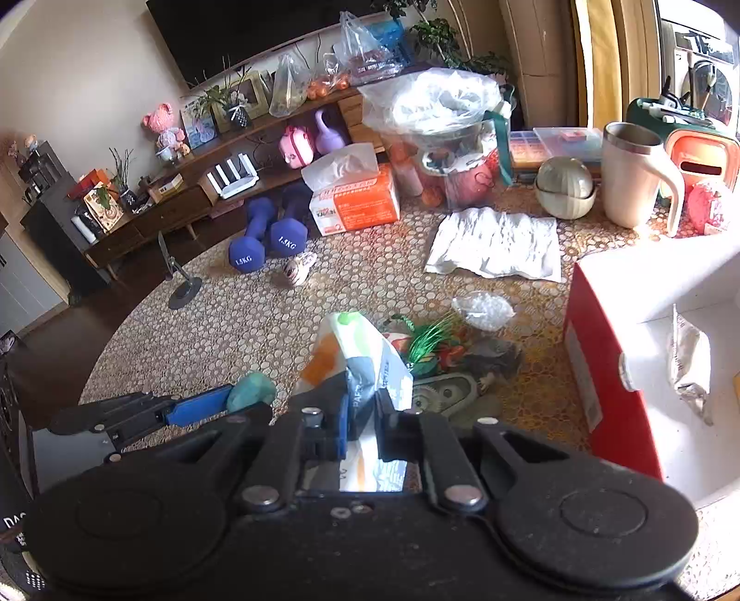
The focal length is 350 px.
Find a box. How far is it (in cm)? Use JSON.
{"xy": [366, 203], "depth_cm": 49.6}
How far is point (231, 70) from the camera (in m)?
1.413
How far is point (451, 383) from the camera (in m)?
0.305
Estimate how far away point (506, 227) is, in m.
0.436
